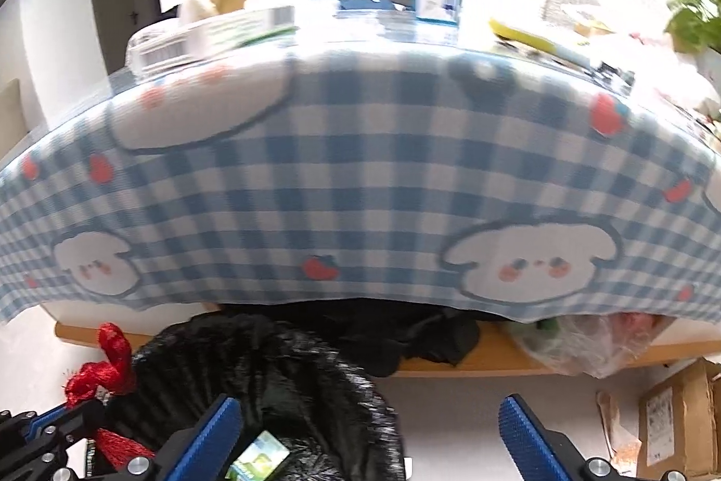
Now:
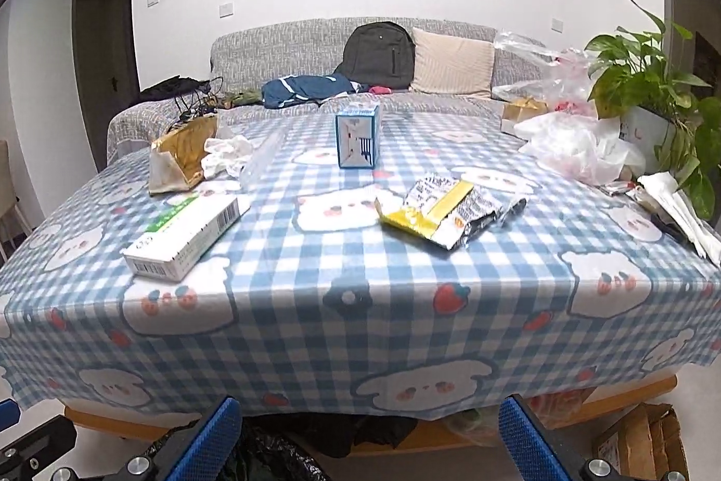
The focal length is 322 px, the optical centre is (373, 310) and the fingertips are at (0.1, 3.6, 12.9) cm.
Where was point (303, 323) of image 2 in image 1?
[403, 104]
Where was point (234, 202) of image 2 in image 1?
[291, 8]
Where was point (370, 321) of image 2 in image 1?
[505, 119]
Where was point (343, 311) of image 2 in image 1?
[471, 90]
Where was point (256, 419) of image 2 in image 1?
[283, 309]
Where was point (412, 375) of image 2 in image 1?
[531, 236]
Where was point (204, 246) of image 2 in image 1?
[247, 34]
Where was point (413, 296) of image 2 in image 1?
[569, 93]
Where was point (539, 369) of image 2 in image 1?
[654, 268]
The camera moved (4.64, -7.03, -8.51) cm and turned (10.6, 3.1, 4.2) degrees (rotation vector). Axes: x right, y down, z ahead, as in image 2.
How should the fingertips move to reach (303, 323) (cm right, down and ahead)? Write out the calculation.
Same point in image 1: (403, 104)
Lens distortion: too large to triangulate
Depth ≈ 20.9 cm
Right of the camera = (x − centre x) × depth / focal length = (303 − 373) × 20.9 / 322 = -4.5 cm
Down from the camera = (y − centre y) × depth / focal length = (323 − 310) × 20.9 / 322 = 0.8 cm
From the fingertips = (right, down, depth) − fingertips = (-4.5, 0.8, 20.9) − (0.1, 3.6, 12.9) = (-4.6, -2.8, 8.0) cm
Would closing now pinch that exact spot? no
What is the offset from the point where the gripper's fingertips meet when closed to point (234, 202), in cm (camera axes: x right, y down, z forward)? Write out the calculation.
Same point in image 1: (291, 8)
Lens distortion: too large to triangulate
Depth ≈ 24.6 cm
Right of the camera ≈ -11.9 cm
Down from the camera ≈ -9.2 cm
From the fingertips = (right, down, depth) − fingertips = (-11.9, -9.2, 24.6) − (0.1, 3.6, 12.9) = (-12.0, -12.8, 11.7) cm
Would closing now pinch that exact spot? no
